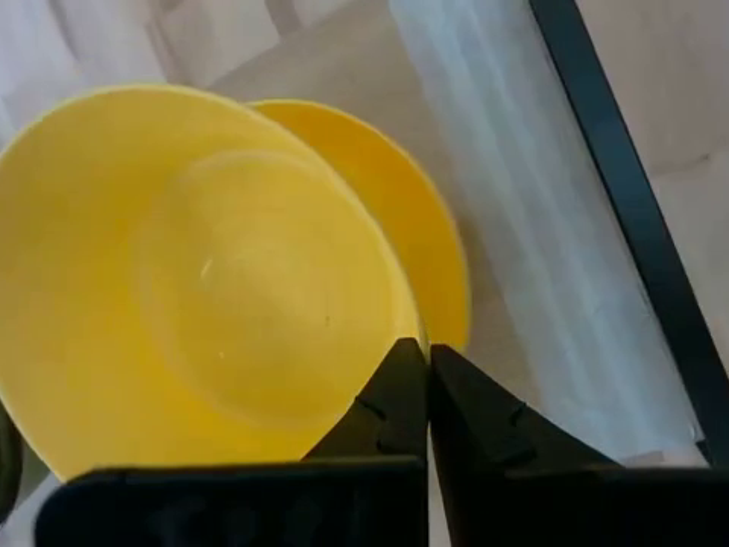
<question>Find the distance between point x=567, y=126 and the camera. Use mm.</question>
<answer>About 168 millimeters.</answer>
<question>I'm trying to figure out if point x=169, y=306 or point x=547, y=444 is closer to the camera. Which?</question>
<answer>Point x=547, y=444.</answer>
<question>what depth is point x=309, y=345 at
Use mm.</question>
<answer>About 151 millimeters.</answer>
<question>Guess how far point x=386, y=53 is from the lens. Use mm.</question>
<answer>About 186 millimeters.</answer>
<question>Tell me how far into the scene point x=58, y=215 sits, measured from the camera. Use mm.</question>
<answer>About 145 millimeters.</answer>
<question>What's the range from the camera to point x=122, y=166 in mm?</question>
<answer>About 142 millimeters.</answer>
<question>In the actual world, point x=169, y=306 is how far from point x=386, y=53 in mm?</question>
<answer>About 120 millimeters.</answer>
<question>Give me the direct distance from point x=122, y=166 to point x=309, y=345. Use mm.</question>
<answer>About 74 millimeters.</answer>
